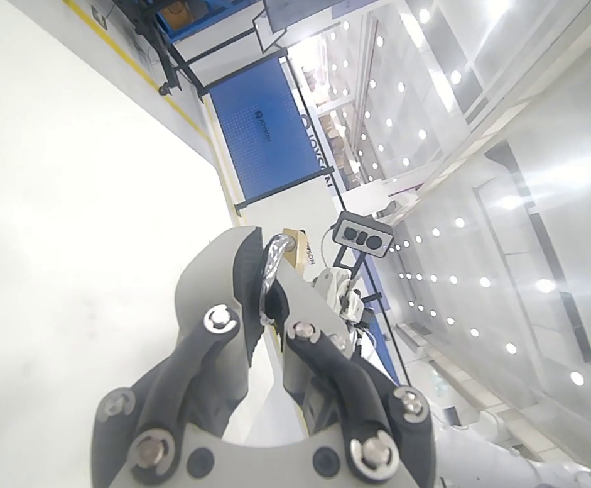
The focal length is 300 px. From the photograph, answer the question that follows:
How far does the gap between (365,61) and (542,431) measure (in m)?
7.691

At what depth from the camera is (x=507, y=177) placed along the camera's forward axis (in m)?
4.963

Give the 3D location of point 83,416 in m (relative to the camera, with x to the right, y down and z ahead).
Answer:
(-0.170, 0.139, 0.217)

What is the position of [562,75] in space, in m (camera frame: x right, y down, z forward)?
(3.416, -2.147, 3.879)

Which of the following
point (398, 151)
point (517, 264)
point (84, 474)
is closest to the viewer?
point (84, 474)

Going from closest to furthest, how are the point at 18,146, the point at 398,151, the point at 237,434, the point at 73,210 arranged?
the point at 18,146, the point at 73,210, the point at 237,434, the point at 398,151

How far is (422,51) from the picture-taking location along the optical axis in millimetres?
5320

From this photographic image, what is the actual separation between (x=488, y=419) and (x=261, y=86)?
676.2cm

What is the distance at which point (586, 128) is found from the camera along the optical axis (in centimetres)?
367.4

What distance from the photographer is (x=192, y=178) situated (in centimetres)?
64.0

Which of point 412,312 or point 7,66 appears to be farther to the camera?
point 412,312

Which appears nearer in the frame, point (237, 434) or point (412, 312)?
point (237, 434)

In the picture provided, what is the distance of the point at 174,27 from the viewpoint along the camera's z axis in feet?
8.983

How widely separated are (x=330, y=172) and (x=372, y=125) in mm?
4993

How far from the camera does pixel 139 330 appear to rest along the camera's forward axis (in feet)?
1.041

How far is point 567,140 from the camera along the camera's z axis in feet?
12.948

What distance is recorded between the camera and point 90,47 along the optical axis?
64.41 inches

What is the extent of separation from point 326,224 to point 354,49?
4647 millimetres

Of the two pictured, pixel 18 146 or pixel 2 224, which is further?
pixel 18 146

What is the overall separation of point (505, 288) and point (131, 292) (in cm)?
651.1

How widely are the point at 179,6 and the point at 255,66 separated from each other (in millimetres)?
1146

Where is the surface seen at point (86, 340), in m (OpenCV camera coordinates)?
(-0.185, 0.085, 0.244)

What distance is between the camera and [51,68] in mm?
309
